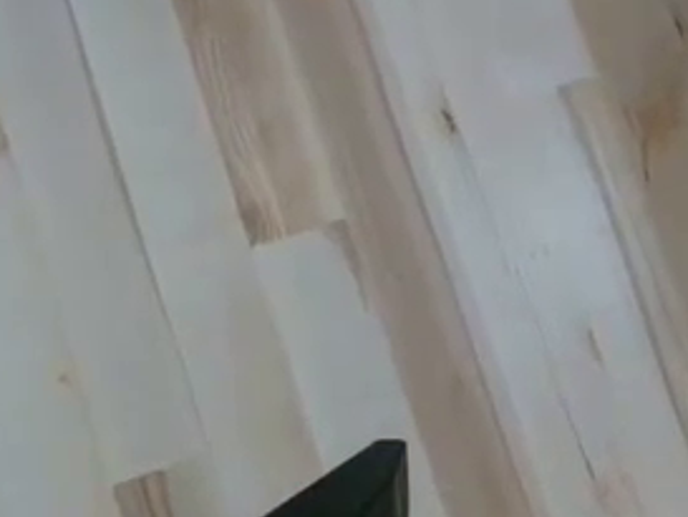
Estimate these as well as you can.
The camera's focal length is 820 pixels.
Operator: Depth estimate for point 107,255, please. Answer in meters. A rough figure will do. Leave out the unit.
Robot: 0.38
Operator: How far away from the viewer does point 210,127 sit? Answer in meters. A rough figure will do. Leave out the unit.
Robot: 0.39
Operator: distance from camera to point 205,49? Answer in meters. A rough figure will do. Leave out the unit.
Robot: 0.40
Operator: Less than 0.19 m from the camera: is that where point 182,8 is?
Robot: no
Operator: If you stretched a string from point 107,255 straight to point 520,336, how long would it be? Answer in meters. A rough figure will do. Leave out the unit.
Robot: 0.19
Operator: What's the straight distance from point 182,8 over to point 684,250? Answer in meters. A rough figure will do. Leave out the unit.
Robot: 0.25
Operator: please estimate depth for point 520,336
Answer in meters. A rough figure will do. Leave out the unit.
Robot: 0.35
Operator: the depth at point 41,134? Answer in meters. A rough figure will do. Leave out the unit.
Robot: 0.40
